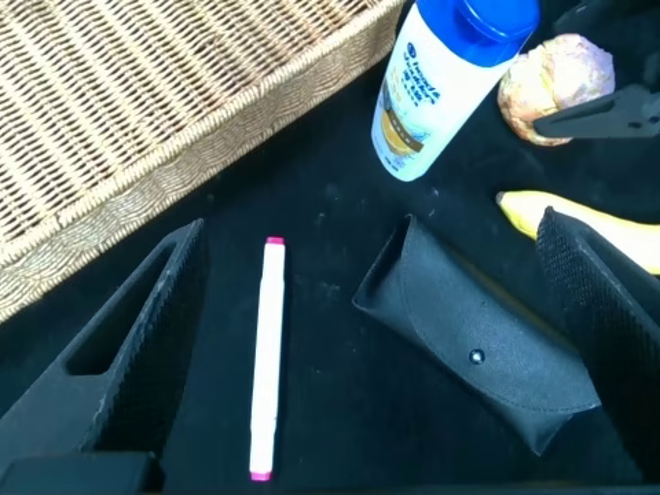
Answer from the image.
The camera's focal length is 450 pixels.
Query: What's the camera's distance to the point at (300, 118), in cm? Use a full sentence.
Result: In camera coordinates, the point at (300, 118) has a depth of 33.1 centimetres.
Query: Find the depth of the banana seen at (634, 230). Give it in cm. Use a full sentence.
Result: The banana seen at (634, 230) appears at a camera distance of 29.8 centimetres.
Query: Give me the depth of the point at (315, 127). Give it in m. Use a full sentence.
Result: The depth of the point at (315, 127) is 0.331 metres.
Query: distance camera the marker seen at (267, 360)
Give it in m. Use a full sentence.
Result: The depth of the marker seen at (267, 360) is 0.288 metres.
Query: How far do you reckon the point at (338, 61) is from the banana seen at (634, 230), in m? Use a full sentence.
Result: The actual distance between the point at (338, 61) and the banana seen at (634, 230) is close to 0.232 metres.
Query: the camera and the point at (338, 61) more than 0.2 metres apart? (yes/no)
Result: Yes
